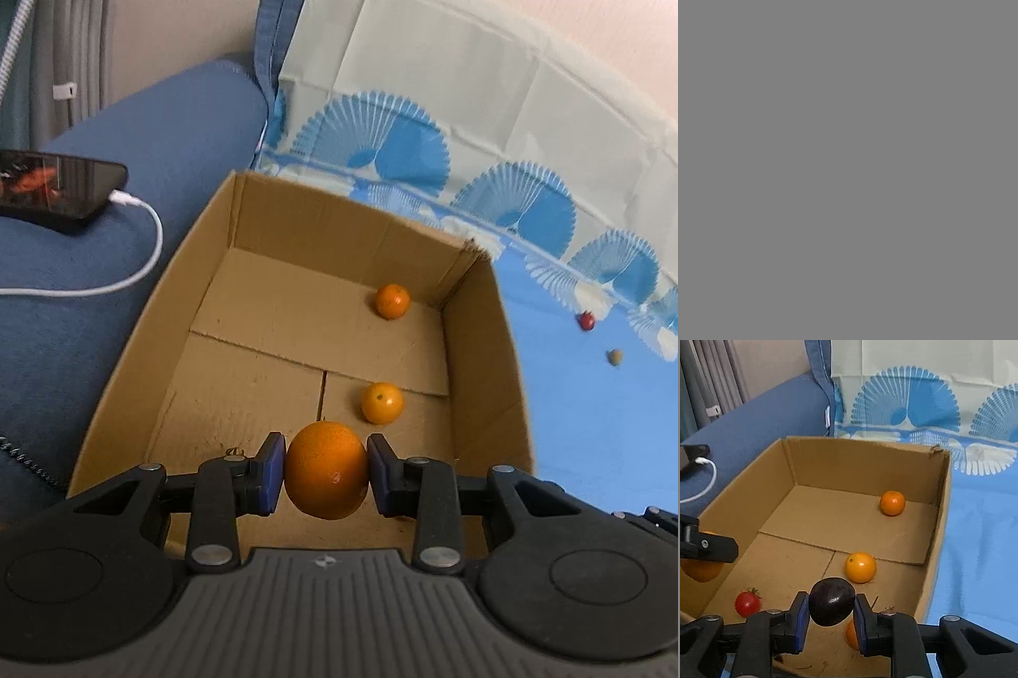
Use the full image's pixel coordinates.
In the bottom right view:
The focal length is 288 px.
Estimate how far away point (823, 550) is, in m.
0.41
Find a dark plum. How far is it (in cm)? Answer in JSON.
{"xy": [832, 600], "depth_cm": 12.6}
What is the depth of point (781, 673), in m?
0.17
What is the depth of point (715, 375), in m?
0.85
